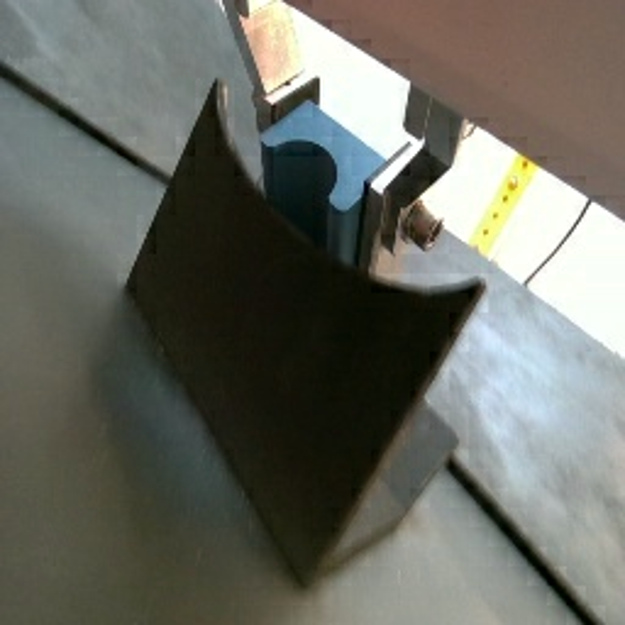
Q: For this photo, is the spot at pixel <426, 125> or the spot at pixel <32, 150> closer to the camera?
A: the spot at pixel <426, 125>
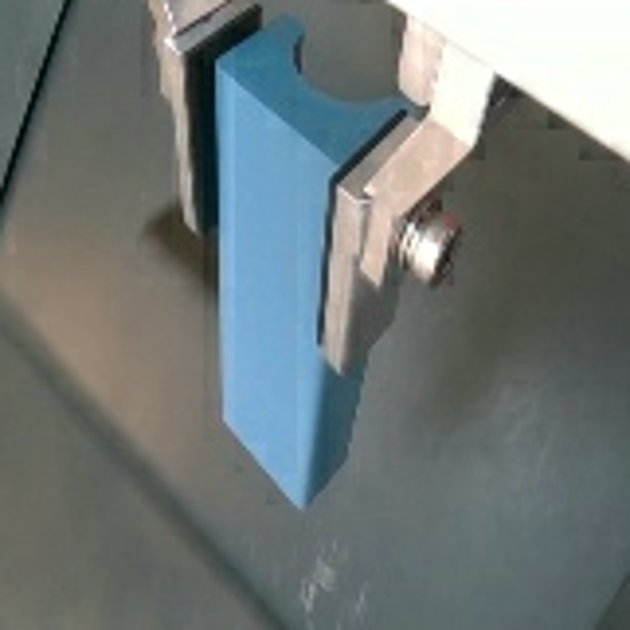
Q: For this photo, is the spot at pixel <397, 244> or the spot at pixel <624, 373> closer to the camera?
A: the spot at pixel <397, 244>
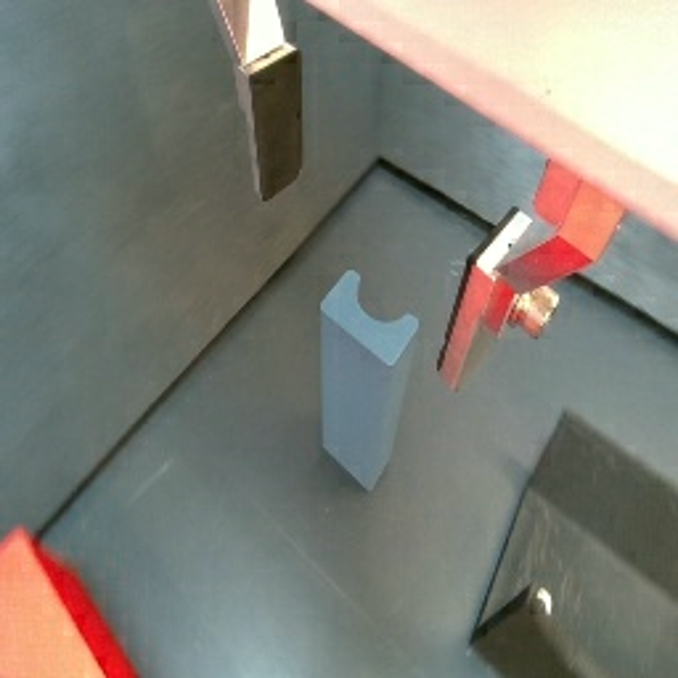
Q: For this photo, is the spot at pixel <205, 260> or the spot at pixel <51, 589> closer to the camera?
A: the spot at pixel <51, 589>
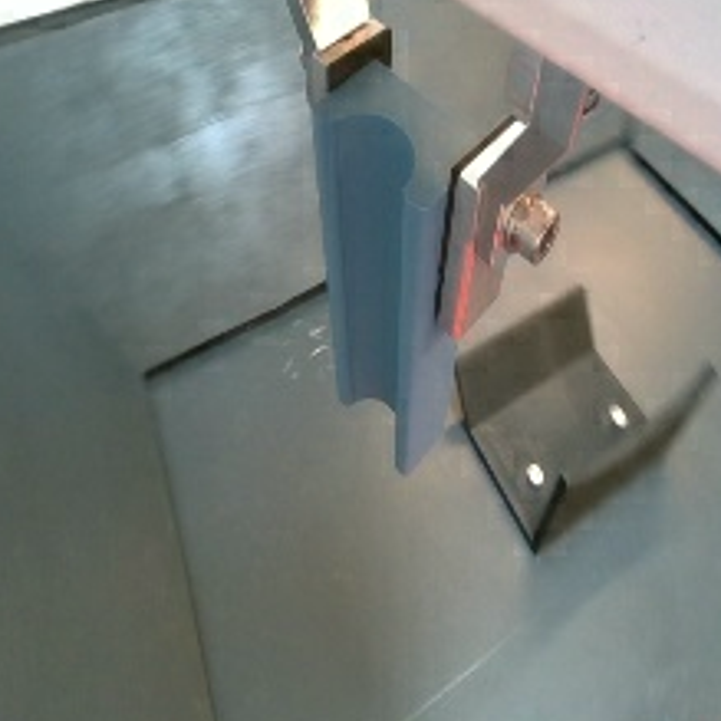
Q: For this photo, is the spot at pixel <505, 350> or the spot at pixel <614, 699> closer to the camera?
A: the spot at pixel <614, 699>
